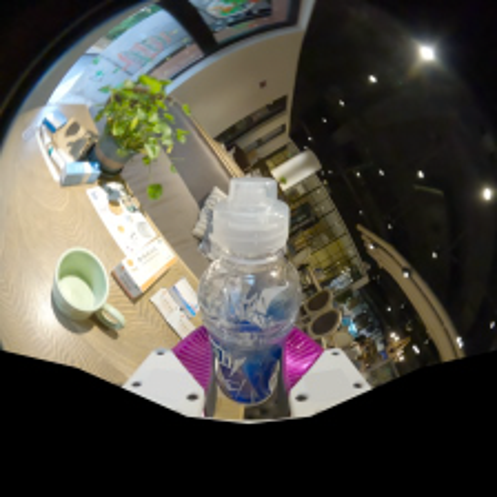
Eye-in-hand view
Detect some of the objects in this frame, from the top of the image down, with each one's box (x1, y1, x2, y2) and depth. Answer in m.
green potted plant: [91, 75, 189, 200], 0.320 m
gray cushion: [171, 104, 231, 209], 1.305 m
gray sofa: [122, 106, 231, 277], 1.337 m
white cylindrical lampshade: [271, 151, 322, 191], 4.873 m
gray cushion: [122, 153, 209, 277], 1.088 m
white card: [151, 288, 195, 337], 0.421 m

